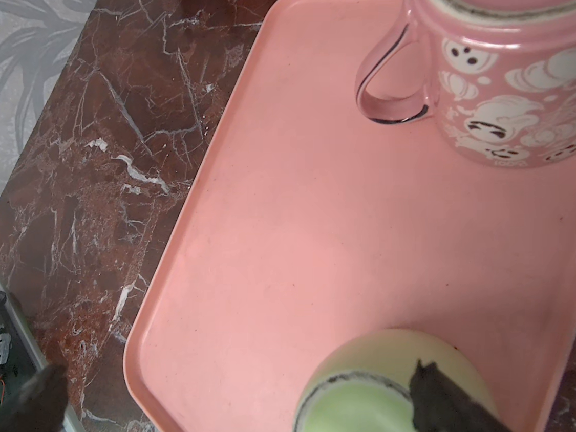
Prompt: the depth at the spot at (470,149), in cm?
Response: Roughly 21.8 cm.

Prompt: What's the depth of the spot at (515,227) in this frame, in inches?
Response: Maybe 8.6 in.

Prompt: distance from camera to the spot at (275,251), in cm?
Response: About 27.9 cm from the camera.

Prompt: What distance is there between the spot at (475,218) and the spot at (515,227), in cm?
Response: Looks like 1.9 cm.

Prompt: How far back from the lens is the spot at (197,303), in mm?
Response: It's about 301 mm away.

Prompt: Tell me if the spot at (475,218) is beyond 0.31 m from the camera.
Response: no

